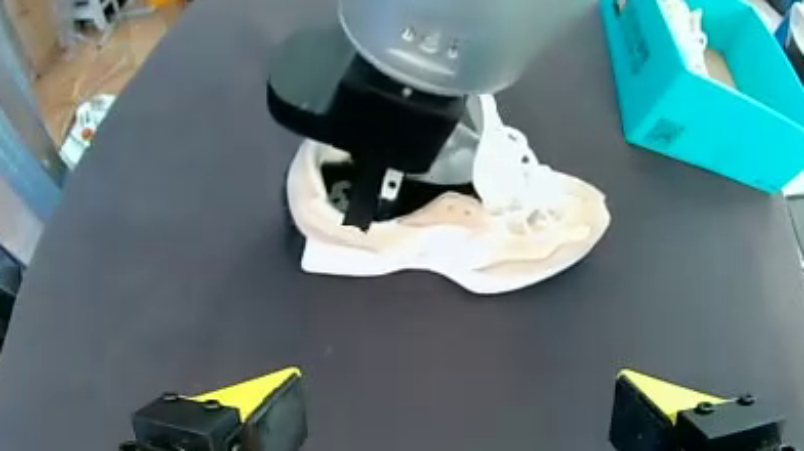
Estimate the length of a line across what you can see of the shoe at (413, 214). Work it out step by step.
Real size: about 22.3 cm
Endpoints: (307, 242), (565, 176)
Size in the image = sqrt((565 - 307)^2 + (242 - 176)^2) = 266 px
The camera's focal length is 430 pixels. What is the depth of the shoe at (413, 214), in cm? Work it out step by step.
Distance from the camera = focal length * real size / size in the image = 430 * 22.3 / 266 = 36.0 cm
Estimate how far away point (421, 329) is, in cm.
35.8
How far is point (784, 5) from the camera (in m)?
3.27
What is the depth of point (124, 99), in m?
0.39
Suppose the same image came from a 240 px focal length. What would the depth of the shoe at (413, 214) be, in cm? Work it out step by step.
Distance from the camera = focal length * real size / size in the image = 240 * 22.3 / 266 = 20.1 cm
